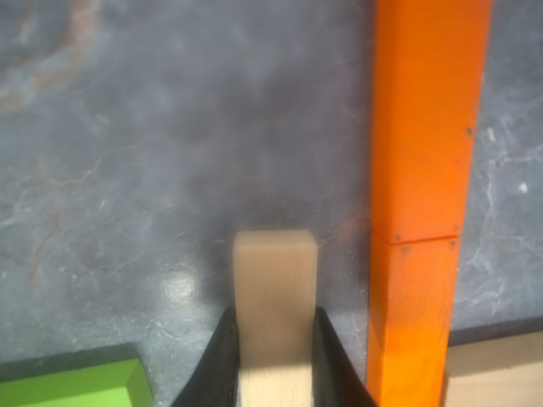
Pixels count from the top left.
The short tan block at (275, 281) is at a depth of 8.1 centimeters.
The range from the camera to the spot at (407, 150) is 7.7 centimeters.
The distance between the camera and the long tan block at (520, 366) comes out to 10.8 centimeters.
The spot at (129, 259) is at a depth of 9.4 centimeters.
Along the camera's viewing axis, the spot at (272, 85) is 8.2 centimeters out.
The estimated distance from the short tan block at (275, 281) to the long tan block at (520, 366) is 13.0 centimeters.
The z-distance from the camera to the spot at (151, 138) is 8.3 centimeters.
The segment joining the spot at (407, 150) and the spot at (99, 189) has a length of 11.2 centimeters.
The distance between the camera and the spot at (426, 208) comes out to 8.2 centimeters.
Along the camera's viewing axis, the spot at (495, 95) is 9.0 centimeters out.
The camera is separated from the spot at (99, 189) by 8.6 centimeters.
